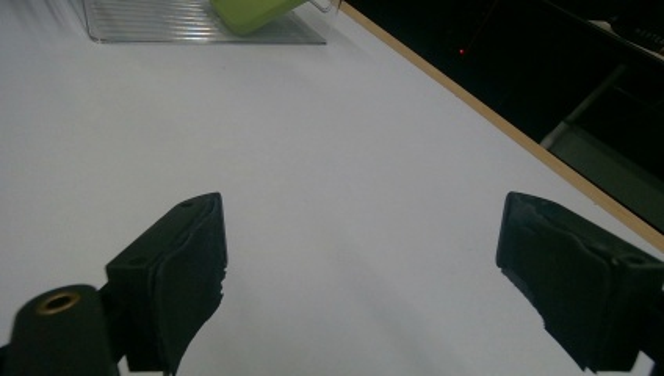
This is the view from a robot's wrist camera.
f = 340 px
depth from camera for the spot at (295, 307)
17.2 cm

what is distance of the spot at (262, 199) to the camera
21.4 cm

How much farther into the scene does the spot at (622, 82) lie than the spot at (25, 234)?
112.4 cm

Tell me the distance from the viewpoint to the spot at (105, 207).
17.6 cm

